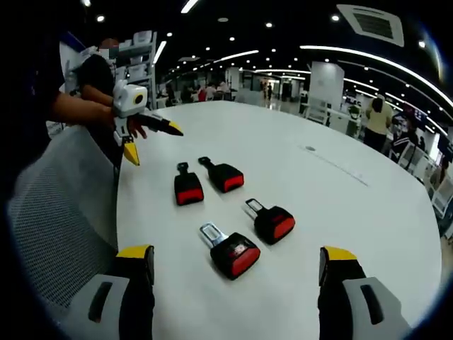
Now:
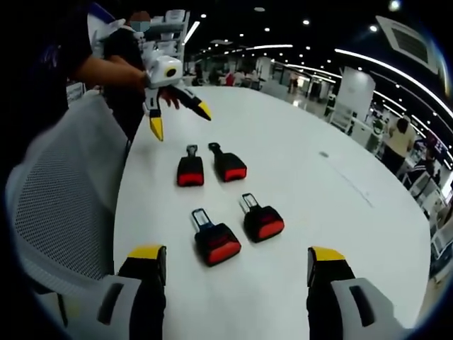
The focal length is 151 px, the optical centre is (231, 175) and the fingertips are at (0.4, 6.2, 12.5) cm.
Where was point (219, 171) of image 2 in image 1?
[216, 183]
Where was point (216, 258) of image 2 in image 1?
[238, 269]
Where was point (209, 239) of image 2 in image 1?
[227, 251]
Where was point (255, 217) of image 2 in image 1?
[264, 220]
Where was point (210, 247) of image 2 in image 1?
[230, 259]
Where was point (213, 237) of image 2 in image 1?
[230, 248]
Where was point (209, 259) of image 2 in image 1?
[231, 272]
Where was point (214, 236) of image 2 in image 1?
[230, 247]
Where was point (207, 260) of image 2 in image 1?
[230, 273]
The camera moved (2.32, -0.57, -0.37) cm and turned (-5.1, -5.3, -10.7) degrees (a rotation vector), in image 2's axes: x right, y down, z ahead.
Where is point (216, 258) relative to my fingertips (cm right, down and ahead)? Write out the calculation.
Same point in image 1: (238, 269)
Lens distortion: large, but it has little effect on this depth
Without the rotation = (238, 269) rotated by (5.1, 5.3, 10.7) degrees = (236, 253)
Parallax in x = 236 − 216 = 20 px
Pixels from centre = 236 − 231 = 5 px
Depth = (focal length × move right − pixels from centre × move ahead) / parallax = (151 × 2.32 − 5 × (-0.37)) / 20 = (350.32 − (-1.85)) / 20 = 352.17 / 20 = 17.6 cm
Right of the camera ≈ -2.0 cm
Down from the camera ≈ 10.8 cm
From the fingertips = (right, down, depth) − fingertips = (-2.0, 10.8, 17.6) − (0.4, 6.2, 12.5) = (-2.4, 4.6, 5.1) cm
Between the fingers? no
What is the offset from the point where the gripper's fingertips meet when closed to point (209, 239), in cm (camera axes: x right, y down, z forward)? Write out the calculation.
Same point in image 1: (227, 251)
Lens distortion: small
Without the rotation = (227, 251) rotated by (5.1, 5.3, 10.7) degrees = (229, 234)
Parallax in x = 229 − 209 = 20 px
Pixels from centre = 229 − 231 = -2 px
Depth = (focal length × move right − pixels from centre × move ahead) / parallax = (151 × 2.32 − (-2) × (-0.37)) / 20 = (350.32 − 0.74) / 20 = 349.58 / 20 = 17.5 cm
Right of the camera ≈ -2.7 cm
Down from the camera ≈ 7.8 cm
From the fingertips = (right, down, depth) − fingertips = (-2.7, 7.8, 17.5) − (0.4, 6.2, 12.5) = (-3.1, 1.6, 5.0) cm
Between the fingers? no
